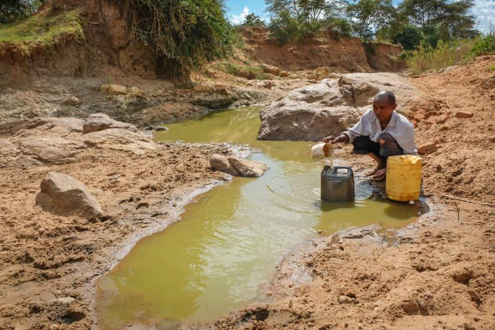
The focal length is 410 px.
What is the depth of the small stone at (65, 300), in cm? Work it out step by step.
Endpoints: (53, 300), (75, 300)
True size ≈ 14.2 cm
Apparent size = 75 - 53 = 22 px
Depth = focal length × true size / apparent size = 410 × 14.2 / 22 = 264.6 cm
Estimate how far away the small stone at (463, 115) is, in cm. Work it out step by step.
Endpoints: (455, 114), (473, 114)
True size ≈ 26.0 cm
Apparent size = 473 - 455 = 18 px
Depth = focal length × true size / apparent size = 410 × 26.0 / 18 = 592.2 cm
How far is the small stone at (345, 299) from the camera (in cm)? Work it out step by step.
Endpoints: (338, 299), (351, 299)
True size ≈ 8.3 cm
Apparent size = 351 - 338 = 13 px
Depth = focal length × true size / apparent size = 410 × 8.3 / 13 = 261.8 cm
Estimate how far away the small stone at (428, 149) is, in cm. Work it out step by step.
Endpoints: (417, 151), (436, 145)
True size ≈ 25.4 cm
Apparent size = √((436 - 417)² + (151 - 145)²) = 20 px
Depth = focal length × true size / apparent size = 410 × 25.4 / 20 = 520.7 cm
